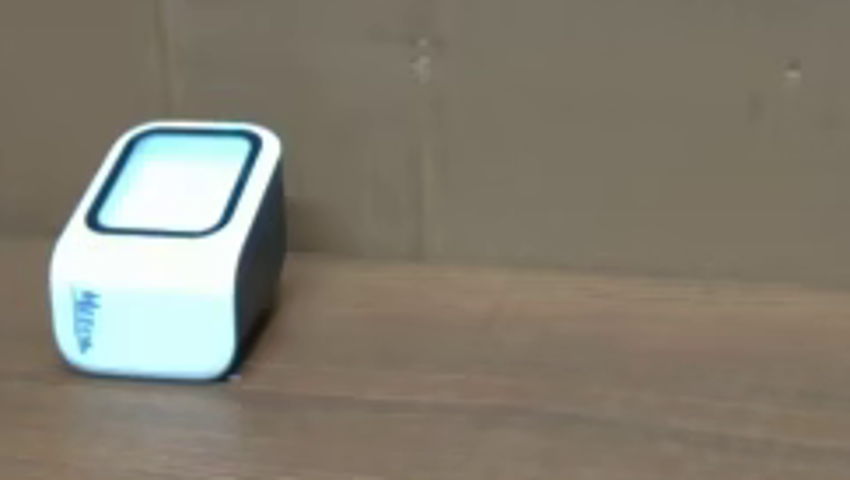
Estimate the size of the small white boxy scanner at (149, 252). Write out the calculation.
Actual span ≈ 11.1 cm
Endpoints: (54, 252), (285, 252)
Span in pixels = 285 − 54 = 231 px
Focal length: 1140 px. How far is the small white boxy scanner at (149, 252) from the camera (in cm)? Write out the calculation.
Distance from the camera = focal length × actual span / span in pixels = 1140 × 11.1 / 231 = 54.8 cm
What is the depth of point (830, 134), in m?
0.576
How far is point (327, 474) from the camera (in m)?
0.456
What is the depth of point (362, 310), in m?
0.598
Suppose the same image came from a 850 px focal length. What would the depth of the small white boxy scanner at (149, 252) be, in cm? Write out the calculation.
Distance from the camera = focal length × actual span / span in pixels = 850 × 11.1 / 231 = 40.8 cm
